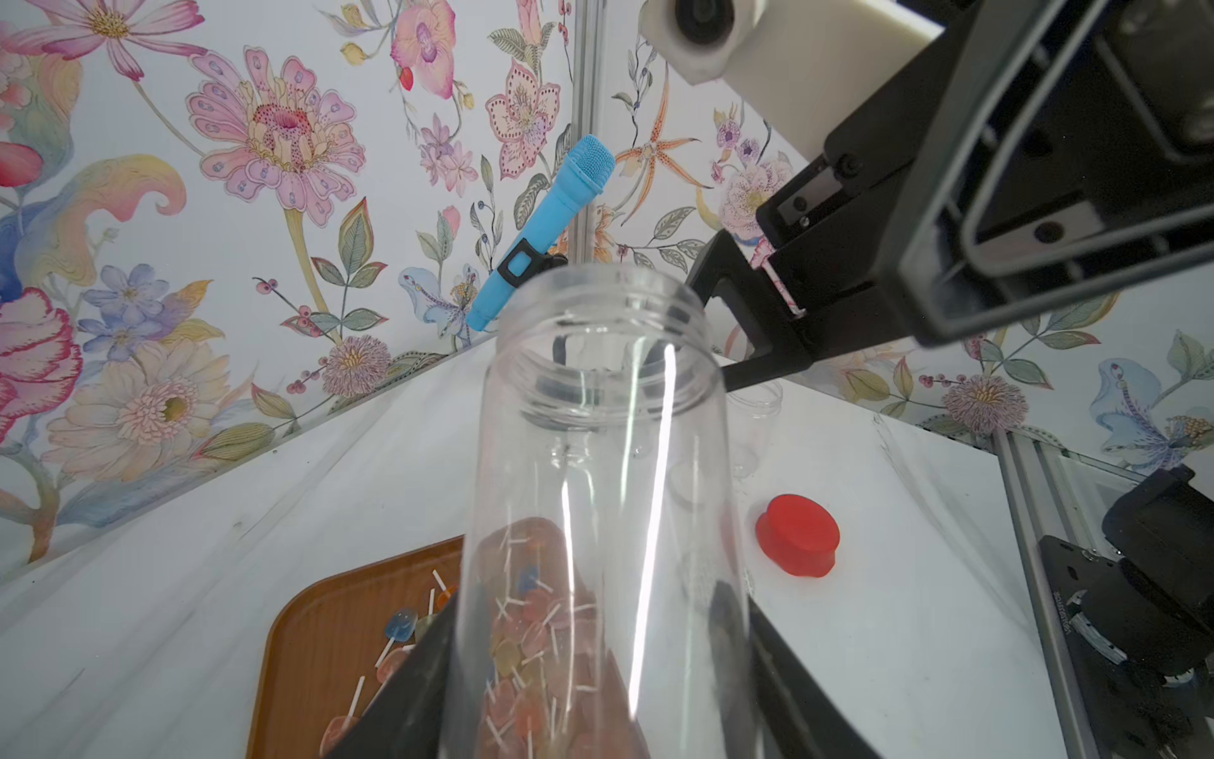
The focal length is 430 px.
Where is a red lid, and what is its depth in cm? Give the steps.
Position in the image: (794, 530)
Endpoints: (777, 563), (823, 508)
Size in the image = √((823 − 777)² + (563 − 508)²) = 72 px
True size ≈ 7.0 cm
Distance = focal length × true size ÷ size in the image = 430 × 7.0 ÷ 72 = 41.8 cm
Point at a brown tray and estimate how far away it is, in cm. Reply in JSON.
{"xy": [326, 639], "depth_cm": 31.2}
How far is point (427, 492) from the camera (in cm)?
43.3
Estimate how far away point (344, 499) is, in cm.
41.8
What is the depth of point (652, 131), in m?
0.735
